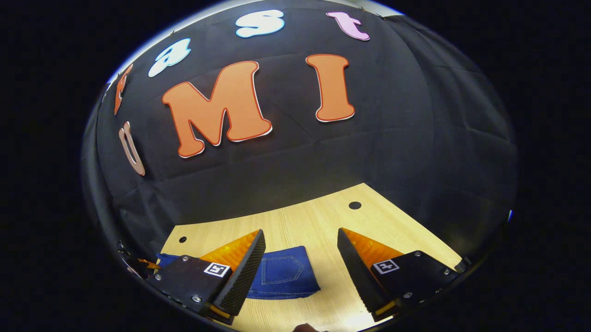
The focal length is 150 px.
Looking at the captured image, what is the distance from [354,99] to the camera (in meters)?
0.49

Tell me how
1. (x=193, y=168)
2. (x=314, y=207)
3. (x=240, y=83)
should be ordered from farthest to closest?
1. (x=314, y=207)
2. (x=193, y=168)
3. (x=240, y=83)

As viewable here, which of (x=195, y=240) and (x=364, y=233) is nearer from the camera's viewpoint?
(x=364, y=233)

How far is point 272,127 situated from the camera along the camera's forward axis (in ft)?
1.54

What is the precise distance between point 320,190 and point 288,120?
352 mm

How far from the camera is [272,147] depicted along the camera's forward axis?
0.50m

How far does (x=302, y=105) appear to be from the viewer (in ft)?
1.51

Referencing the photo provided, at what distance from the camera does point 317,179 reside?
59.9 cm

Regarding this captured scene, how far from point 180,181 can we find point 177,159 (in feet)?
0.37

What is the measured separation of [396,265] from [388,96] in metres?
0.72

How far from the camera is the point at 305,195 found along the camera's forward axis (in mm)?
624

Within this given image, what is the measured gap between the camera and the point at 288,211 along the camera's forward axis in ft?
1.96

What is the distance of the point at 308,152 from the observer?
540mm

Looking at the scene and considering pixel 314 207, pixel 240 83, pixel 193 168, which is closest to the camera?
pixel 240 83

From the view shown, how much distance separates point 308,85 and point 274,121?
0.623 ft

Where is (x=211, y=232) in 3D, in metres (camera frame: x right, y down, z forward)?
(-0.369, 0.313, 0.520)

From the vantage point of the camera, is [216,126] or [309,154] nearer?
[216,126]

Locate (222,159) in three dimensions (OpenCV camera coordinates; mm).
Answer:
(-257, -41, 476)

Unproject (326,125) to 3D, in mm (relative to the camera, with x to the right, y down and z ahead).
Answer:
(112, -183, 512)

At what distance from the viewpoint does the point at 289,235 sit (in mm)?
456

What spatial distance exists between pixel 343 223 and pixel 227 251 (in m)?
0.45

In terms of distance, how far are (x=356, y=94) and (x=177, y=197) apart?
90.6 centimetres

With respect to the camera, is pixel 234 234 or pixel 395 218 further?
pixel 234 234
